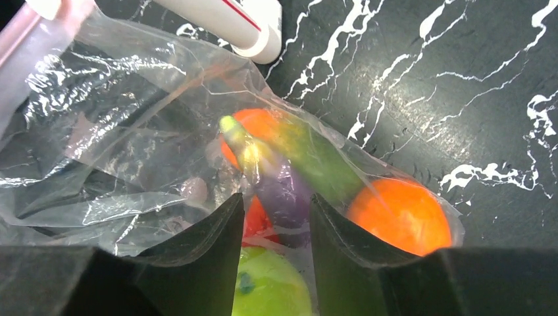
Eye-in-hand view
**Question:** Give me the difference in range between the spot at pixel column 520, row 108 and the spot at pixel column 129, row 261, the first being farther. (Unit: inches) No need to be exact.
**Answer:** 7 inches

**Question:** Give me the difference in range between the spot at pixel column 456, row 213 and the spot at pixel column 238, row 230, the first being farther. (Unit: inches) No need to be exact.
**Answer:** 4 inches

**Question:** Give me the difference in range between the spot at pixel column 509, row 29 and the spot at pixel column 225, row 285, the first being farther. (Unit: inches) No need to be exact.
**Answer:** 4 inches

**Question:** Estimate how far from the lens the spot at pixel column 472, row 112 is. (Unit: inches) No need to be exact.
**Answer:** 9 inches

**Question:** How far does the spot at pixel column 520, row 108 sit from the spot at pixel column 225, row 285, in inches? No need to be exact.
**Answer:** 10 inches

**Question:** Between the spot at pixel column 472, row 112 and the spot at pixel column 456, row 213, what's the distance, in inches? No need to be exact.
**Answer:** 3 inches

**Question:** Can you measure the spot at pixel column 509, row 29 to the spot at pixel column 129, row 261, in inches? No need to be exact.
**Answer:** 11 inches

